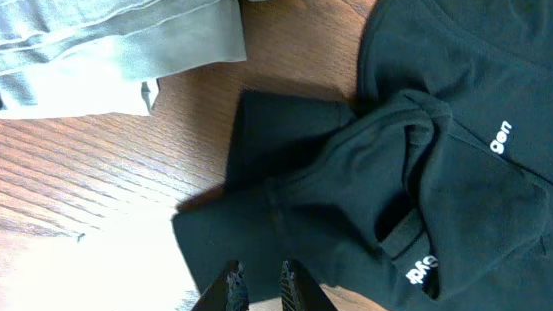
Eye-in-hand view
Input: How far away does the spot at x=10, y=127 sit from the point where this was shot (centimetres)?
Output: 17.7 centimetres
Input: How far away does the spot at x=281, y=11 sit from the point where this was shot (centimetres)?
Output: 21.0 centimetres
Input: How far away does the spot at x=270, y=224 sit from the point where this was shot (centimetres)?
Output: 21.3 centimetres
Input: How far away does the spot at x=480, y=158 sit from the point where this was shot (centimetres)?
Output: 25.4 centimetres
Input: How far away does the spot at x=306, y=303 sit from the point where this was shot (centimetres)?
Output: 6.6 centimetres
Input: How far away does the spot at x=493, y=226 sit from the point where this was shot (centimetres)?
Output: 24.2 centimetres
